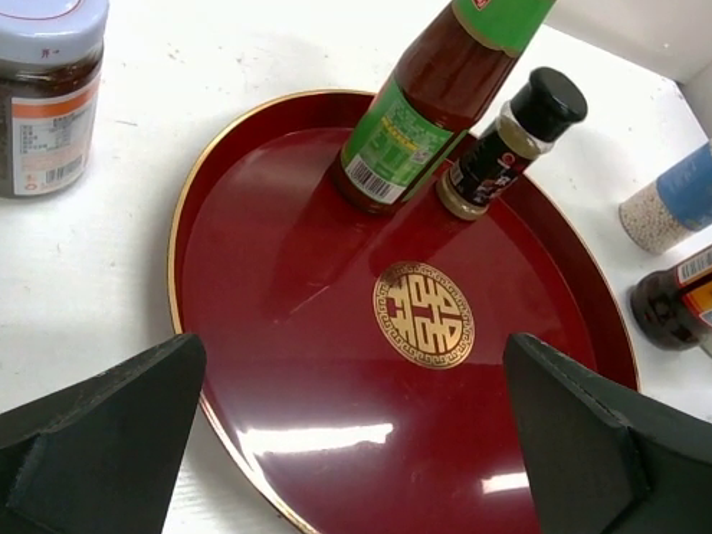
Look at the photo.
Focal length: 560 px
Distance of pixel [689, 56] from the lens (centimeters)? approx. 77.2 cm
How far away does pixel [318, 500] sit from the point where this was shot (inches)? approx. 9.7 in
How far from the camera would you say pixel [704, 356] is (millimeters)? approx. 455 mm
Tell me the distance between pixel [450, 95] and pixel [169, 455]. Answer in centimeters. approx. 21.4 cm
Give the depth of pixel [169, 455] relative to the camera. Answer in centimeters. approx. 12.5 cm
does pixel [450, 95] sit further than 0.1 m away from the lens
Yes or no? yes
